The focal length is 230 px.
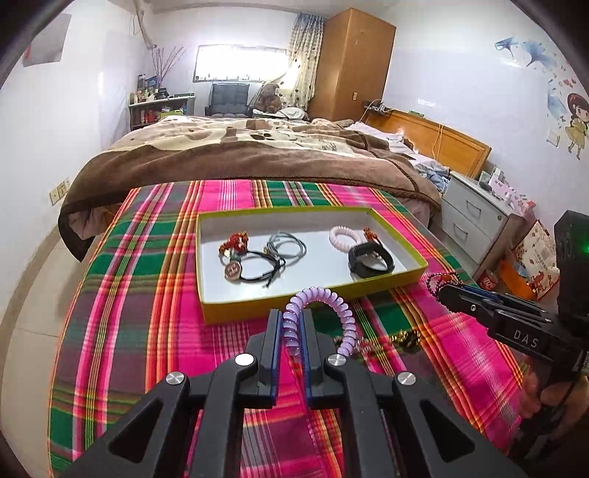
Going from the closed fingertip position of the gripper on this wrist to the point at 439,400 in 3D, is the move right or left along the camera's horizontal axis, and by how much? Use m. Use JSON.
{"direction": "right", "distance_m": 0.047}

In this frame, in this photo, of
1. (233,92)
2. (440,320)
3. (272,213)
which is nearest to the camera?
(440,320)

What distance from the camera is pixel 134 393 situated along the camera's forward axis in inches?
4.91

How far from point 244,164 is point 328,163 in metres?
0.344

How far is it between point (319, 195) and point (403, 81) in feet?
7.351

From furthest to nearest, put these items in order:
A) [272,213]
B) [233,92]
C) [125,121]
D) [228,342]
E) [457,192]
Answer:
[233,92] > [125,121] > [457,192] > [272,213] > [228,342]

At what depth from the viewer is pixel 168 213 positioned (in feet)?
1.062

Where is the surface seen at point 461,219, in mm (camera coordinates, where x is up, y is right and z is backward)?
(188, 846, -884)

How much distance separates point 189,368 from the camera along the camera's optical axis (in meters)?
0.158

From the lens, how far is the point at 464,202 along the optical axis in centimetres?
85.7

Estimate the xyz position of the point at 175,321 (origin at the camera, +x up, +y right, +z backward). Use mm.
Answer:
(-60, -110, -188)

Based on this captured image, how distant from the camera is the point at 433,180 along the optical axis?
1.068m

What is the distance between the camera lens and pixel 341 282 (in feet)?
0.864

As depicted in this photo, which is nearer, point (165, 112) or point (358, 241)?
point (358, 241)

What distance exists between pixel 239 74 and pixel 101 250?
9.855 feet

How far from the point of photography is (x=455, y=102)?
3.611 ft

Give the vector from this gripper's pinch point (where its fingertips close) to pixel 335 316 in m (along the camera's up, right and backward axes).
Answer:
(-0.026, 0.046, -0.096)

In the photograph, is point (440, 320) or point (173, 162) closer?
point (440, 320)

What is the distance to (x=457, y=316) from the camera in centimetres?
24.7

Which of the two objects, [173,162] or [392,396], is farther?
[173,162]

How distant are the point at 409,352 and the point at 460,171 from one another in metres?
1.530

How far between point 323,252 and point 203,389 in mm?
255

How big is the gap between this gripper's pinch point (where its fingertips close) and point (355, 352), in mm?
104

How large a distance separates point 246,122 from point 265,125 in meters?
0.130

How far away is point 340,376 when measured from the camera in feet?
0.229

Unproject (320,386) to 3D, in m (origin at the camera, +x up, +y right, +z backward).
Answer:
(-0.045, 0.010, -0.069)

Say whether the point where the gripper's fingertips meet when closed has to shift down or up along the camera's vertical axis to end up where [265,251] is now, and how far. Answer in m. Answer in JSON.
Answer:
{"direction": "up", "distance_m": 0.042}
